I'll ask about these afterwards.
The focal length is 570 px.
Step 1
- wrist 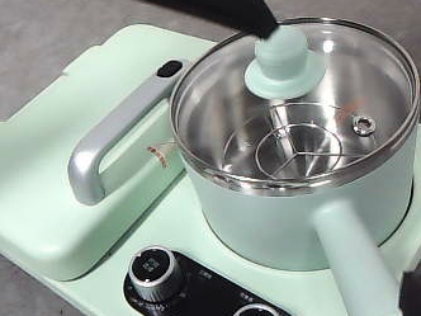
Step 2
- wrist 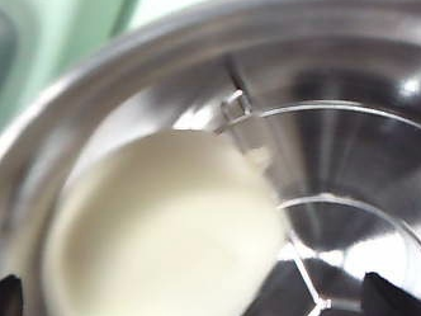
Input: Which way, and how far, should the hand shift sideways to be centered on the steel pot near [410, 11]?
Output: Right by 1.7in
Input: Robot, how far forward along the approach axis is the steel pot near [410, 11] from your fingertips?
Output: Around 0.6in
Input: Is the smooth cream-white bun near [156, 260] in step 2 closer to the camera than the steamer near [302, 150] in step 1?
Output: Yes
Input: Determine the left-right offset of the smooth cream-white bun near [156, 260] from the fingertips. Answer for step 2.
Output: Left by 0.3in
